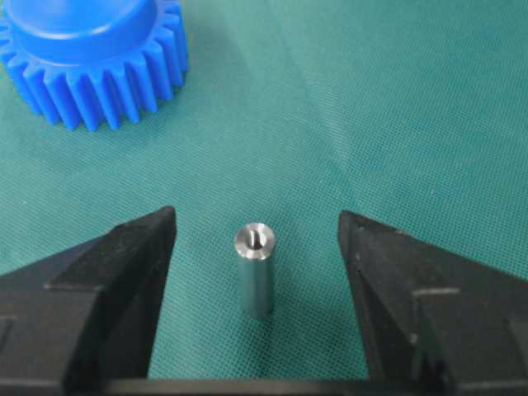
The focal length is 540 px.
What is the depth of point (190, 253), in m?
0.202
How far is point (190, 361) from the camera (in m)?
0.180
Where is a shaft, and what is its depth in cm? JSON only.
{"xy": [254, 276], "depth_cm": 16.7}
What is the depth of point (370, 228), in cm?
13.3
